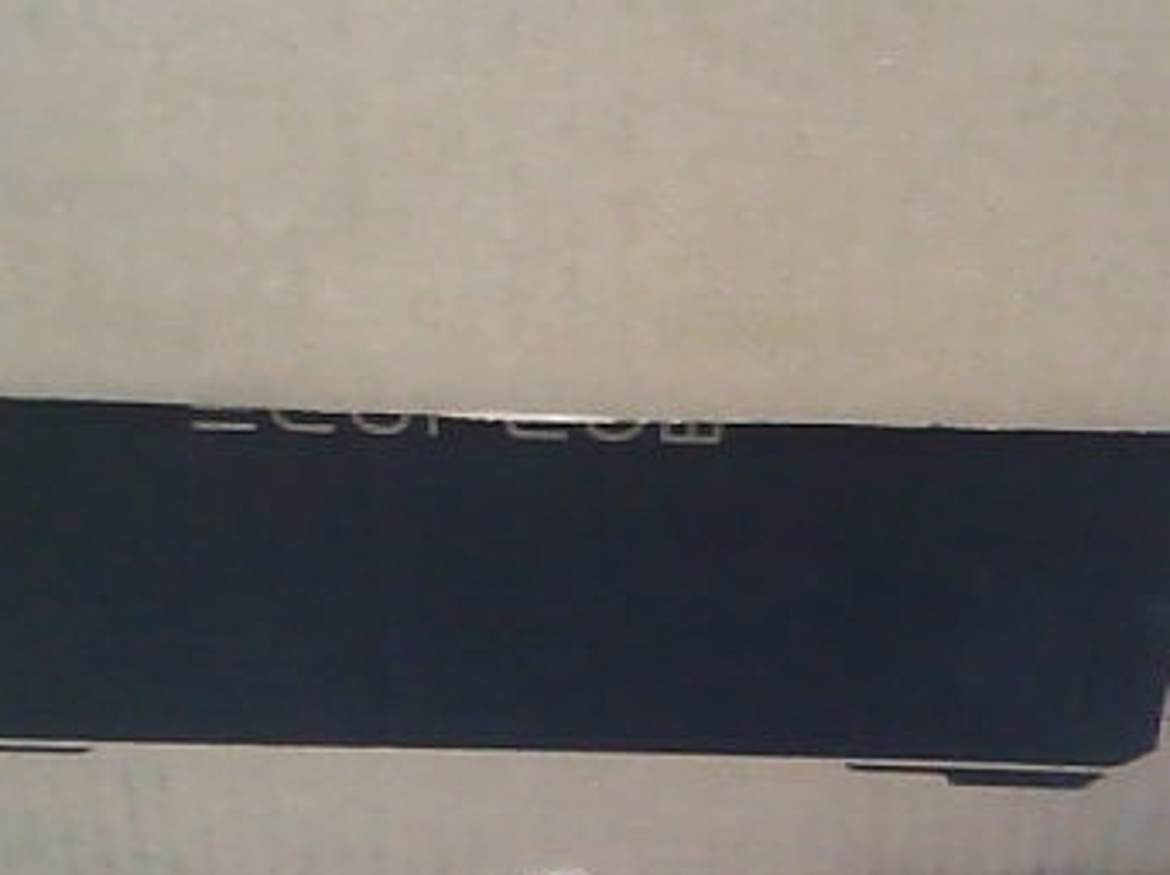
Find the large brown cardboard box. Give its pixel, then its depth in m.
(614, 295), 0.240 m
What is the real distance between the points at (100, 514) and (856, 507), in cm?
12.3
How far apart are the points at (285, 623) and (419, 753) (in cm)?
3.5
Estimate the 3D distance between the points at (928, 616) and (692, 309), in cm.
7.5
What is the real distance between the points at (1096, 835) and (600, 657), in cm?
9.9
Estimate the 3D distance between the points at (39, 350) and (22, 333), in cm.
0.3
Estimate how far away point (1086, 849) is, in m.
0.313
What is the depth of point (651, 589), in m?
0.283
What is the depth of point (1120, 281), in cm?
24.1
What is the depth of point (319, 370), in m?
0.245
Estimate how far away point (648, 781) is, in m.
0.304
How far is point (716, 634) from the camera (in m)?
0.289
